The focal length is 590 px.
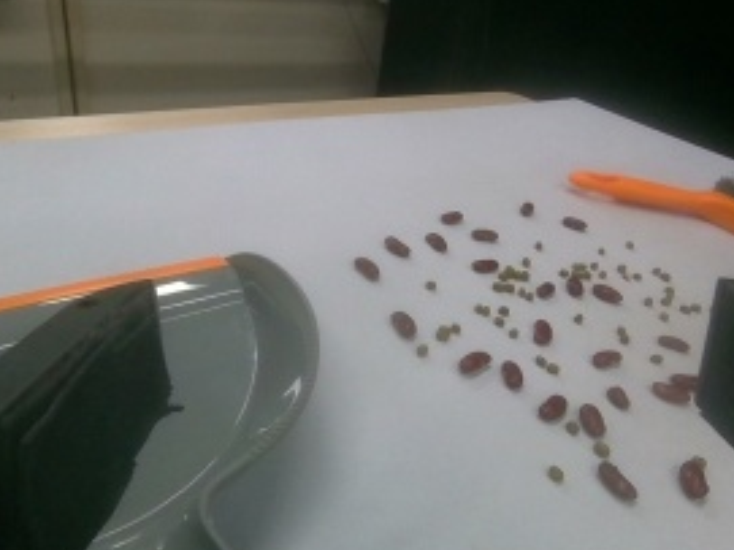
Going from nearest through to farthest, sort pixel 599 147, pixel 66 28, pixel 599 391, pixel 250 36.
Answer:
pixel 599 391 → pixel 599 147 → pixel 66 28 → pixel 250 36

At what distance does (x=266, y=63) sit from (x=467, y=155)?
4.153ft

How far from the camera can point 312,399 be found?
221 mm

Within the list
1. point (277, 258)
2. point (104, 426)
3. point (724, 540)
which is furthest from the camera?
point (277, 258)

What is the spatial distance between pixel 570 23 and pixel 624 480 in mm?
1181

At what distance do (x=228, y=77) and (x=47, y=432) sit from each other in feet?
5.33

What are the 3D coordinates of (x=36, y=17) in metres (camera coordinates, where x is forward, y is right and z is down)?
(1.238, -0.701, -0.546)

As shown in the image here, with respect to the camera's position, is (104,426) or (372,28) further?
(372,28)

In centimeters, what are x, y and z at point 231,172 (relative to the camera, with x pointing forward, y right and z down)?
(38.4, -8.8, -6.7)

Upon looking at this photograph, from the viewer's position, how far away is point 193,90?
1.52 m

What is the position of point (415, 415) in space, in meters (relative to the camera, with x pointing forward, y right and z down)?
(0.221, 0.018, 0.053)

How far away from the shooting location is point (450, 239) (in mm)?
347

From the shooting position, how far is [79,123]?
1.539 feet

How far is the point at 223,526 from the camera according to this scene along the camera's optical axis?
0.563 feet

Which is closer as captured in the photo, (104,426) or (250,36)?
(104,426)

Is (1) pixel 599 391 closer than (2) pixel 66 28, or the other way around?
(1) pixel 599 391

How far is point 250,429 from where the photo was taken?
0.20 meters

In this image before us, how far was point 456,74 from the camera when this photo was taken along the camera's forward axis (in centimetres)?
150.7

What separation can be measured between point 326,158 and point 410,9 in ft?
4.20

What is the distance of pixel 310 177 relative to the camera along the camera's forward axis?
0.39 metres

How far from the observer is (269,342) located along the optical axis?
0.797ft

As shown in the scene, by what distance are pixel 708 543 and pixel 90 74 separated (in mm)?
1505

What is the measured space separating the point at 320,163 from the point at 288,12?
51.69 inches
